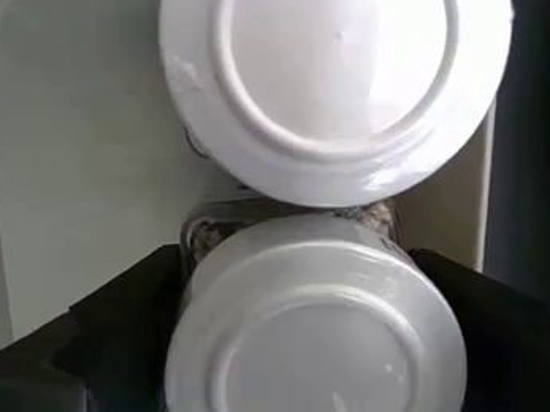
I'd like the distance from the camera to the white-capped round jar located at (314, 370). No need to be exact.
3 inches
